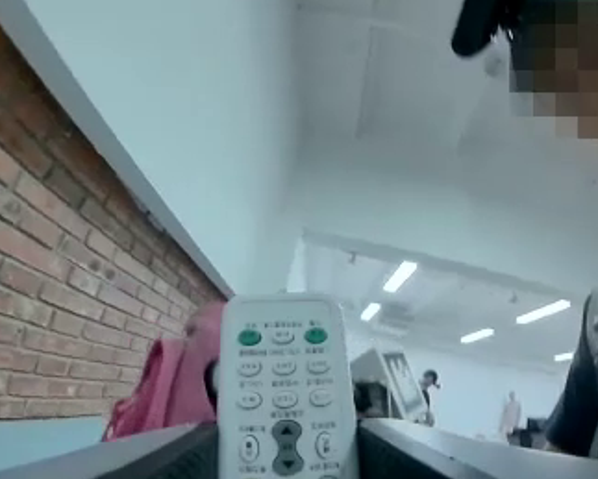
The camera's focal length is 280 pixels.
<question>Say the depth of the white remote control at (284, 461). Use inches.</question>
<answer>About 2.7 inches.</answer>
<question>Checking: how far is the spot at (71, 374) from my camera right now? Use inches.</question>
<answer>About 22.0 inches.</answer>
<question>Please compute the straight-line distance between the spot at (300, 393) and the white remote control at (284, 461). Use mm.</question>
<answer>About 23 millimeters.</answer>
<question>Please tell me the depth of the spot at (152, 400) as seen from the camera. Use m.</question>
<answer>About 0.101 meters.</answer>
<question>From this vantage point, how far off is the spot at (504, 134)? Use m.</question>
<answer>About 2.204 meters.</answer>
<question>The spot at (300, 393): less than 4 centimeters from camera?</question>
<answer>No.</answer>
